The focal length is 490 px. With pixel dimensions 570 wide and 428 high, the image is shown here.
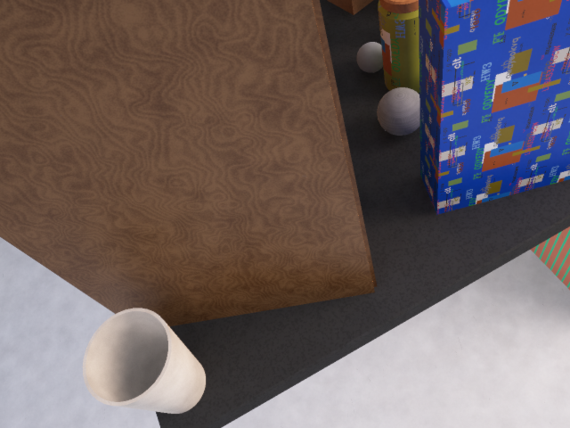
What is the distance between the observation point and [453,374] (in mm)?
1311

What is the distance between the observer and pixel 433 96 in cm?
42.2

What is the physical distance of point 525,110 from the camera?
1.403 ft

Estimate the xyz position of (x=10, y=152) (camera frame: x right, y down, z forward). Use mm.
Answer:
(-167, -38, 293)

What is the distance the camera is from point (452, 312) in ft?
4.57

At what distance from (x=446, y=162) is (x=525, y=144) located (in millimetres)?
74

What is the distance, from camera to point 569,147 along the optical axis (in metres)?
0.48

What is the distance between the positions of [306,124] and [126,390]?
0.33m

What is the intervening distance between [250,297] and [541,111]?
1.043 ft

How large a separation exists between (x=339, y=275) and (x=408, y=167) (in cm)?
18.6

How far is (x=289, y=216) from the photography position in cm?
38.1

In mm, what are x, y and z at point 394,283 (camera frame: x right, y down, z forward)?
(115, 72, 521)

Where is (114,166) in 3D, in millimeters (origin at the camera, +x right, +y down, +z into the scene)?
(-110, -31, 313)

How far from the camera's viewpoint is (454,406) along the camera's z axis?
1.27 meters

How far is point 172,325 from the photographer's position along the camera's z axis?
1.811 feet

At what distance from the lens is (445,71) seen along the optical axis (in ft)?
1.23
